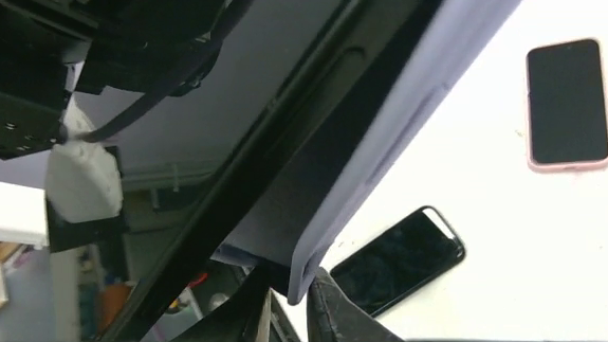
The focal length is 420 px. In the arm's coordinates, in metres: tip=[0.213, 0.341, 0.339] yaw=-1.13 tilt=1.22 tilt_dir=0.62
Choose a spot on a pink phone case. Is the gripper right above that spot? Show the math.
Pink phone case: at (594, 164)
Where the gripper would land: (289, 273)
Offset right in the image ≈ 0.171 m
Offset up in the image ≈ 0.152 m
Image right, in the arm's axes = (cos(yaw), sin(yaw)) = (cos(-1.13), sin(-1.13)) = (0.427, -0.904)
Image up, in the arm's axes = (-sin(yaw), cos(yaw)) = (0.904, 0.427)
Move = offset right * image right + offset up * image up = 0.171 * (0.427, -0.904) + 0.152 * (0.904, 0.427) = (0.210, -0.090) m
Target = tip + move = (0.213, 0.341) + (0.210, -0.090) = (0.423, 0.251) m
Distance to move = sqrt(0.210^2 + (-0.090)^2) = 0.228 m
Lined up (within 0.02 m)? 0.228 >= 0.02, so no
